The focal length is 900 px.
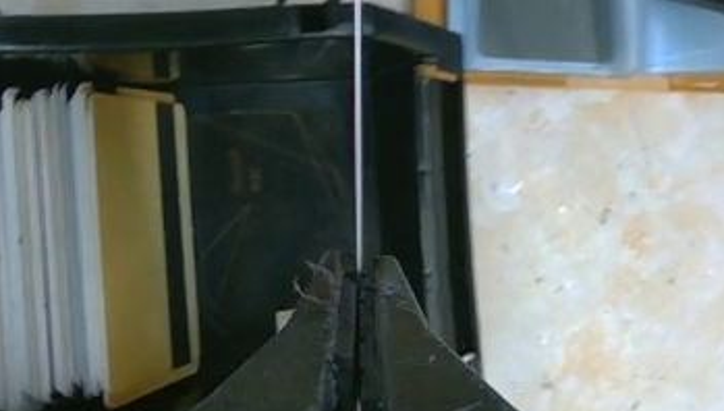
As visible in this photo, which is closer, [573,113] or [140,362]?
[140,362]

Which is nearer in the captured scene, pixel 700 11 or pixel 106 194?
pixel 106 194

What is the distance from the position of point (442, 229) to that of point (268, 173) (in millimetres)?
64

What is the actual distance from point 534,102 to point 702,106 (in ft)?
0.225

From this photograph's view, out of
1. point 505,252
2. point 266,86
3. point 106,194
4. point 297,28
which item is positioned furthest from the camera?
point 505,252

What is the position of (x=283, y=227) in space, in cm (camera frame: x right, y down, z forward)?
(-2.7, 0.7, 30.8)

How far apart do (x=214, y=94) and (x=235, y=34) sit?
73mm

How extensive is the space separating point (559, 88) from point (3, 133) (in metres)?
0.193

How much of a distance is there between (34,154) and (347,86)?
109 millimetres

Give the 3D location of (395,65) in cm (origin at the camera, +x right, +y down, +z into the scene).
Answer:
(1.0, -4.4, 27.8)

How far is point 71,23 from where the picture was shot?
224mm

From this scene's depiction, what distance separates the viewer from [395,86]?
0.940 ft

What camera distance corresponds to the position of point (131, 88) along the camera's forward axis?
276 millimetres

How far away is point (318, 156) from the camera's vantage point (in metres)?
0.310

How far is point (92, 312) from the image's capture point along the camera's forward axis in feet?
0.824

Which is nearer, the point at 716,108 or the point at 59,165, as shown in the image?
the point at 59,165

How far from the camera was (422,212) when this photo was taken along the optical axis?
27.7 cm

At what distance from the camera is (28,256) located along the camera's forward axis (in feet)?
0.817

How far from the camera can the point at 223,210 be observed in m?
0.304

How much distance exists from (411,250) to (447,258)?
0.45 inches

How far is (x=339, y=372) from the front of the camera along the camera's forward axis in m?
0.097

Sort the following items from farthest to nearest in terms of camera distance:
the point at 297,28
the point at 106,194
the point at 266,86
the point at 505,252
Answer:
1. the point at 505,252
2. the point at 266,86
3. the point at 106,194
4. the point at 297,28

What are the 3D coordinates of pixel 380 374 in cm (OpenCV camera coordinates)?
(0.2, 1.8, 9.5)
